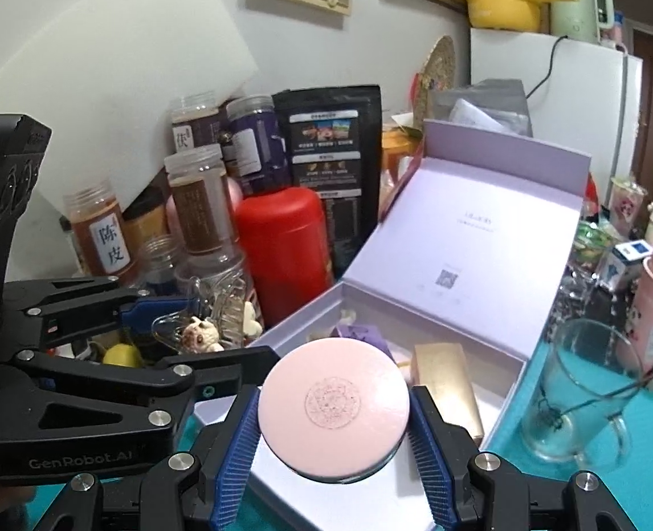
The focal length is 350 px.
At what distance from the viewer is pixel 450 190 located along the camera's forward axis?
0.412 m

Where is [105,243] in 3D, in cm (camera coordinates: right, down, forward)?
(-22.8, -2.7, 31.1)

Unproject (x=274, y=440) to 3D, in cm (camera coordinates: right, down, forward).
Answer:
(-1.6, 5.3, 9.7)

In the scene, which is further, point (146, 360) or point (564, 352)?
point (146, 360)

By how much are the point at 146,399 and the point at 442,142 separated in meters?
0.448

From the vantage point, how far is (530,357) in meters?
0.269

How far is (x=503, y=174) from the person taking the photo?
395 millimetres

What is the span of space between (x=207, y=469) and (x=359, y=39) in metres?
0.783

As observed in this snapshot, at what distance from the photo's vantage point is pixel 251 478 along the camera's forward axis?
0.720 ft

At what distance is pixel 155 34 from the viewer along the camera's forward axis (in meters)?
0.325

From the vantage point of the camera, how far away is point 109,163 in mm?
334

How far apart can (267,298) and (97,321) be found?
25.6cm

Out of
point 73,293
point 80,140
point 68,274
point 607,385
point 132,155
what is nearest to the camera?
point 73,293

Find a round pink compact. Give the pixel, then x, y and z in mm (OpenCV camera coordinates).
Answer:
(333, 407), at (2, 44, 102)

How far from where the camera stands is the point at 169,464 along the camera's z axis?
69 millimetres

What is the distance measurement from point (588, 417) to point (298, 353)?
226 mm

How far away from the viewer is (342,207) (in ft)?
1.483

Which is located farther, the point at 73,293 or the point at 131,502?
the point at 73,293
